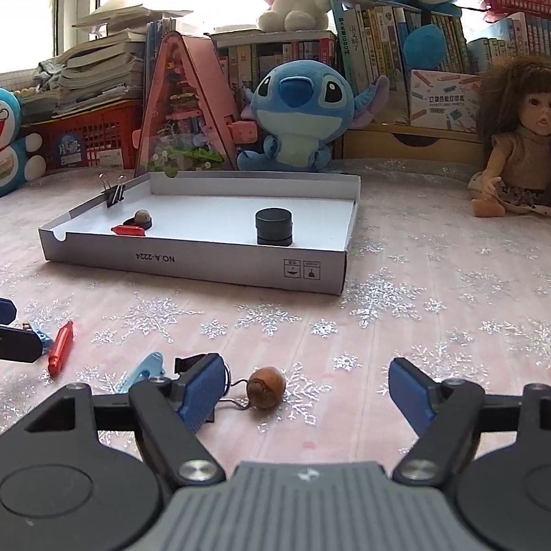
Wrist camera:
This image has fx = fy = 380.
Could you tell me whether the brown nut would fit into a gap 4 centimeters wide?

Yes.

From this vantage point, how far off is the brown nut, in cm?

18.4

